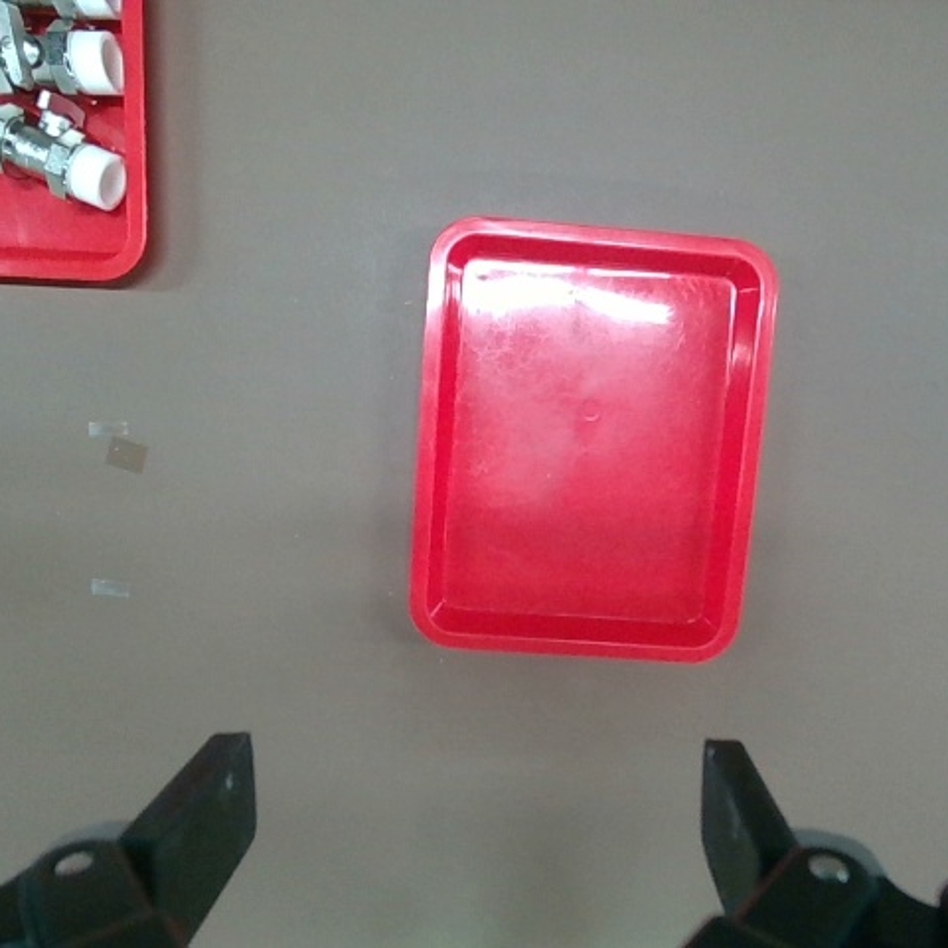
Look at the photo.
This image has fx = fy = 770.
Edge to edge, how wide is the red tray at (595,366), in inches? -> 10.2 in
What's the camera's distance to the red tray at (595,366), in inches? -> 24.0 in
